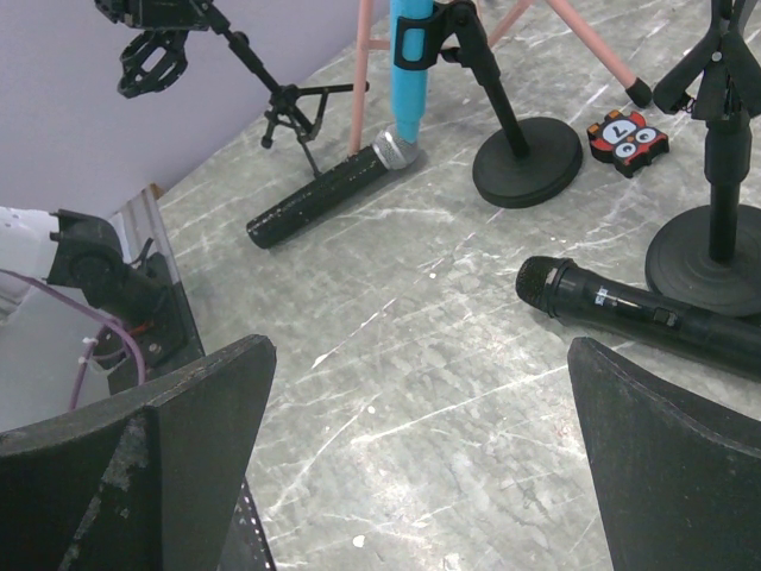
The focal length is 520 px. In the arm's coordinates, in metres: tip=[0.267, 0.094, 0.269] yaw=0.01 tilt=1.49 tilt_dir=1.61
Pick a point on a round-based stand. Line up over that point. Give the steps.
Round-based stand: pixel (748, 288)
Spot straight below the gripper: (581, 518)
Error right in the picture ≈ 0.145 m
Error up in the picture ≈ 0.139 m
Picture right, in the arm's axes = (cos(yaw), sin(yaw)) = (cos(0.01), sin(0.01)) = (1.000, 0.010)
Picture up, in the arm's axes = (-sin(yaw), cos(yaw)) = (-0.010, 1.000)
Move = error right * picture right + error up * picture up = 0.145 * (1.000, 0.010) + 0.139 * (-0.010, 1.000) = (0.144, 0.140) m
New position = tip + move = (0.267, 0.094) + (0.144, 0.140) = (0.411, 0.234) m
Distance to move = sqrt(0.144^2 + 0.140^2) = 0.201 m
Lined up before moving (within 0.02 m)? 0.201 >= 0.02, so no
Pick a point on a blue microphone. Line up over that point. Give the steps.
Blue microphone: pixel (408, 86)
Spot straight below the gripper: (581, 518)
Error right in the picture ≈ -0.071 m
Error up in the picture ≈ 0.331 m
Picture right, in the arm's axes = (cos(yaw), sin(yaw)) = (cos(0.01), sin(0.01)) = (1.000, 0.010)
Picture up, in the arm's axes = (-sin(yaw), cos(yaw)) = (-0.010, 1.000)
Move = error right * picture right + error up * picture up = -0.071 * (1.000, 0.010) + 0.331 * (-0.010, 1.000) = (-0.074, 0.330) m
New position = tip + move = (0.267, 0.094) + (-0.074, 0.330) = (0.193, 0.424) m
Distance to move = sqrt((-0.074)^2 + 0.330^2) = 0.338 m
Lined up before moving (within 0.02 m)? 0.338 >= 0.02, so no
